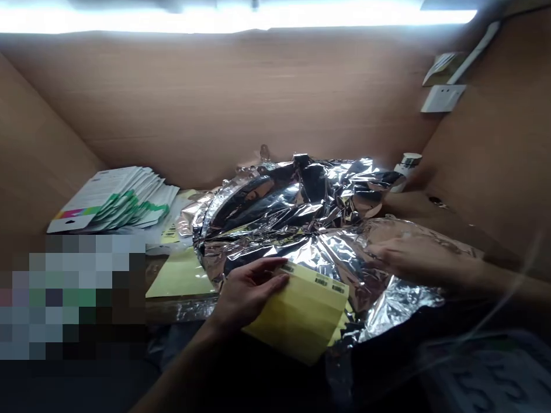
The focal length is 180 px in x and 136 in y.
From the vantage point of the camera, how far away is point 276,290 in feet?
0.965

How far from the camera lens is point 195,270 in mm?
461

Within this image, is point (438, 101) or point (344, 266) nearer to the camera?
point (344, 266)

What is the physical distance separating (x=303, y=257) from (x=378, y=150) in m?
0.551

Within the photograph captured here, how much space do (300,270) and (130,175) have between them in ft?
2.079

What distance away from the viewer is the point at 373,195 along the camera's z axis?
51.7 cm

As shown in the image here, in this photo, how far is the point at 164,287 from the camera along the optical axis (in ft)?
1.404

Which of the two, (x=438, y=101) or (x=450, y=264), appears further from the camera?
(x=438, y=101)

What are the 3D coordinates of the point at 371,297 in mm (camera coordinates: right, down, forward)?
(195, 243, 358)

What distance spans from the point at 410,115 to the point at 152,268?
0.944 metres

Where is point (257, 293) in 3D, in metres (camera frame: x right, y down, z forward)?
(-0.024, 0.163, 0.267)

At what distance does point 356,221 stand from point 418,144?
45.6 cm

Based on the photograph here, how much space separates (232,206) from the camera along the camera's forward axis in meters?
0.442

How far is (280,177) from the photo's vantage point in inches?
20.07

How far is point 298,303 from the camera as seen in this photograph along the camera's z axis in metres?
0.291

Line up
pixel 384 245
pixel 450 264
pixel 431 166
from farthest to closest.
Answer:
pixel 431 166 > pixel 384 245 > pixel 450 264

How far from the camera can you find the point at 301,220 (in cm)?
50.3

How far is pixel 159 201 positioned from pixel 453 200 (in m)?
0.992

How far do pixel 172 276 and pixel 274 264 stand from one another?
0.919ft

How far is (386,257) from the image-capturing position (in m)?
0.280

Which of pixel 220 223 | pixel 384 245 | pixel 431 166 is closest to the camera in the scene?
pixel 384 245

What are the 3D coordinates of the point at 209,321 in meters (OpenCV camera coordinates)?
(-0.084, 0.200, 0.253)

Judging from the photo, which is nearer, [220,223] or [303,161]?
[220,223]
